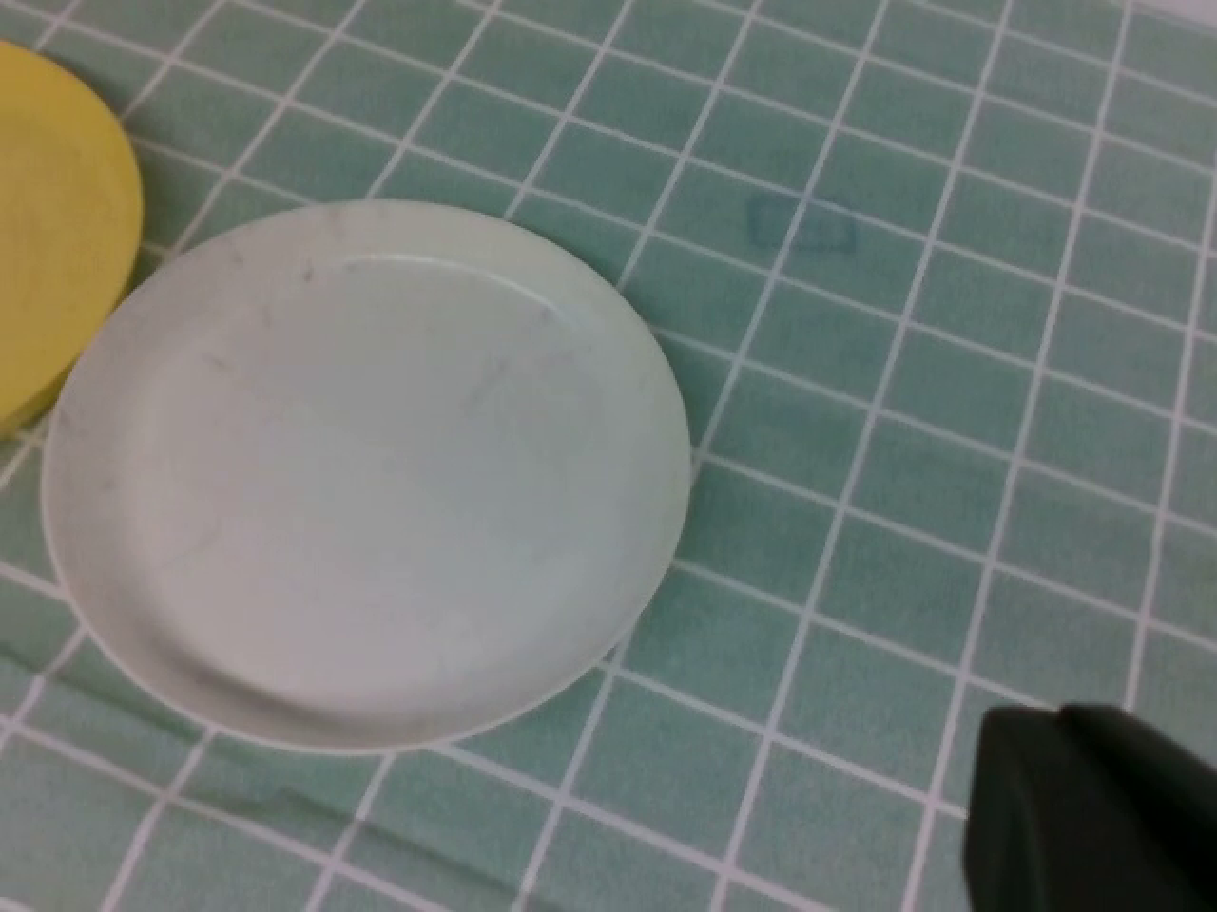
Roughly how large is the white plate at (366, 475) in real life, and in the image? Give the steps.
Real size ≈ 19.0 cm
Edges: (44, 475), (687, 475)
Size in the image = 687 − 44 = 643 px
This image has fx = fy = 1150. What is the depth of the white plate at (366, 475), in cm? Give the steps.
Distance = focal length × real size ÷ size in the image = 1150 × 19.0 ÷ 643 = 34.0 cm
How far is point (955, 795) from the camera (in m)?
0.333
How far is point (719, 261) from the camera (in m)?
0.420
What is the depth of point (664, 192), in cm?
43.4
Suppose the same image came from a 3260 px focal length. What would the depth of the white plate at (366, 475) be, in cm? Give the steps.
Distance = focal length × real size ÷ size in the image = 3260 × 19.0 ÷ 643 = 96.3 cm
